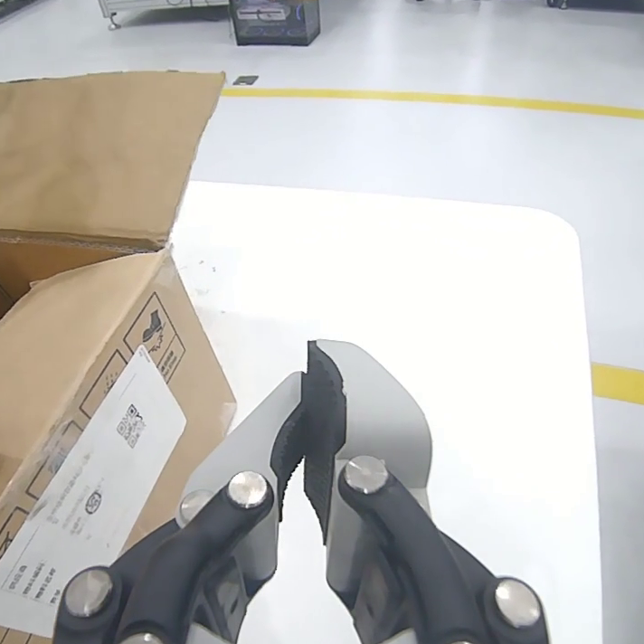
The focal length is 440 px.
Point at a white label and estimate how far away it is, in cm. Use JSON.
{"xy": [80, 522], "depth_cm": 20.8}
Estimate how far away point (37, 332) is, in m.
0.23
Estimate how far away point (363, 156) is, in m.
1.68
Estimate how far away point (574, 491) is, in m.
0.29
